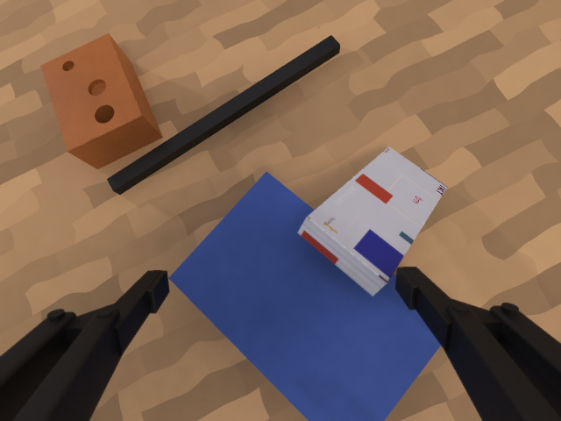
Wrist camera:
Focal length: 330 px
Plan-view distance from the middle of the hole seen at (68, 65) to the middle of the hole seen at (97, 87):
3 cm
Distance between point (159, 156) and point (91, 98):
6 cm
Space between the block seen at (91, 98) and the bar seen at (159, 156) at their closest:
1 cm
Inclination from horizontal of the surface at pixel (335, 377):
0°
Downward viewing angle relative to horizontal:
74°
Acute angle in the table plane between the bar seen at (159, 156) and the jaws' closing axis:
33°
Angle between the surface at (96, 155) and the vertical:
0°
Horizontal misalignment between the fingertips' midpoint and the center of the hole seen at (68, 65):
21 cm
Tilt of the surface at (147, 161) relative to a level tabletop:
1°
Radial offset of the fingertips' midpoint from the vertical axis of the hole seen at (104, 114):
16 cm
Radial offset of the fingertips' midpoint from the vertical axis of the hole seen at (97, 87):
18 cm
